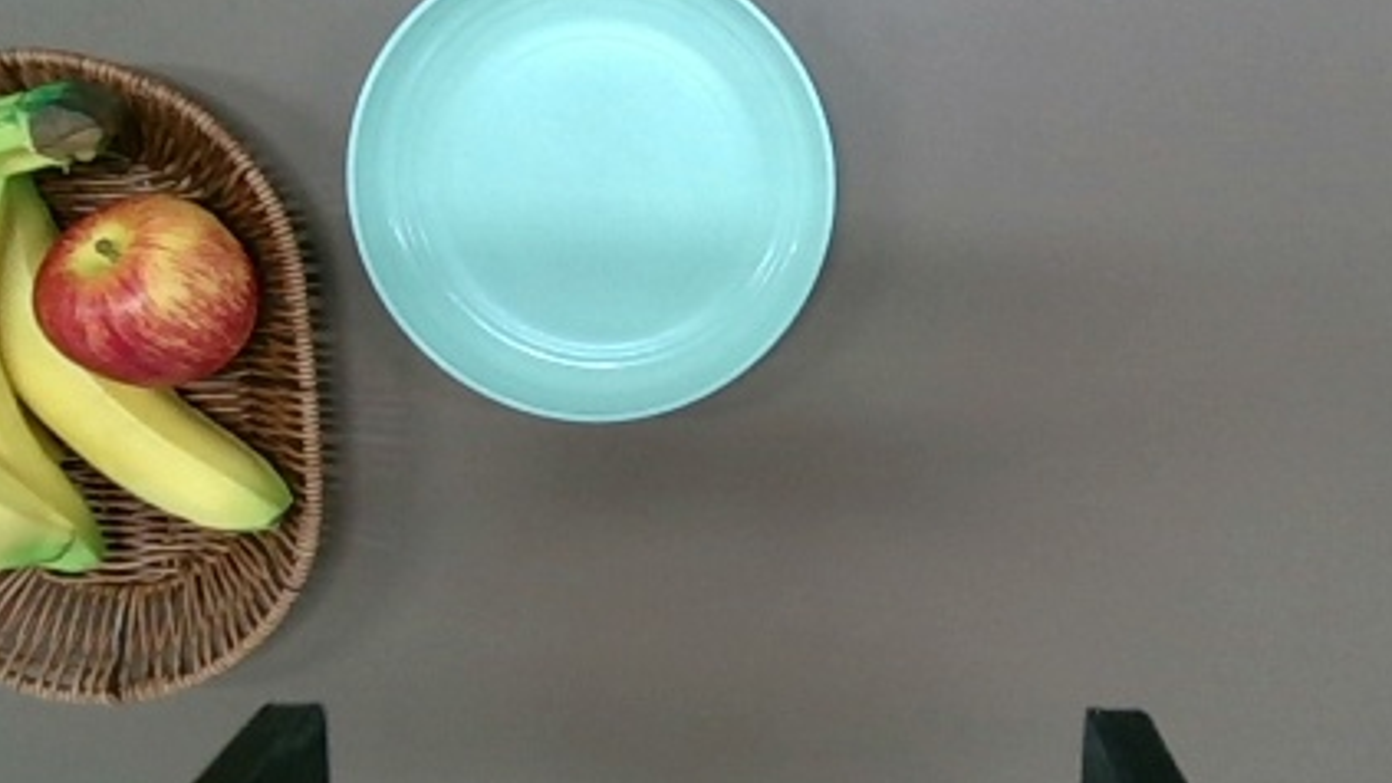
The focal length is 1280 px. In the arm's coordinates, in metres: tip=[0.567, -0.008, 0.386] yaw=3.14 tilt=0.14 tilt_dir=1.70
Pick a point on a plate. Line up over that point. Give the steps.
Plate: at (590, 179)
Going straight down, the gripper lands at: (749, 202)
Gap right in the image ~ -0.066 m
Gap up in the image ~ 0.012 m
Image right, in the arm's axes = (cos(yaw), sin(yaw)) = (cos(3.14), sin(3.14)) = (-1.000, 0.002)
Image up, in the arm's axes = (-sin(yaw), cos(yaw)) = (-0.002, -1.000)
Move = gap right * image right + gap up * image up = -0.066 * (-1.000, 0.002) + 0.012 * (-0.002, -1.000) = (0.066, -0.012) m
New position = tip + move = (0.567, -0.008) + (0.066, -0.012) = (0.633, -0.020) m
Distance to move = sqrt(0.066**2 + (-0.012)**2) = 0.067 m
Lined up to begin with (within 0.02 m)? 0.067 >= 0.02, so no
